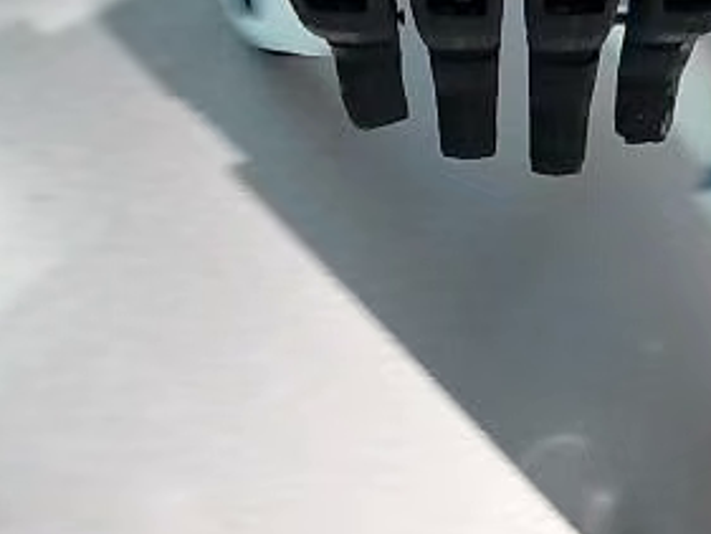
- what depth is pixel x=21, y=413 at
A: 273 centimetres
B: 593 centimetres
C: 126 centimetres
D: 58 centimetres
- D
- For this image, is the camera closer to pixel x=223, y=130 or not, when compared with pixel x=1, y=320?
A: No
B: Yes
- A
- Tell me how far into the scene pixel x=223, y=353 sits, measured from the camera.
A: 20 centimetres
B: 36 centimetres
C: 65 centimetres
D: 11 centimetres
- C
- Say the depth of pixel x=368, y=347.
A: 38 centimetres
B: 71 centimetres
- B
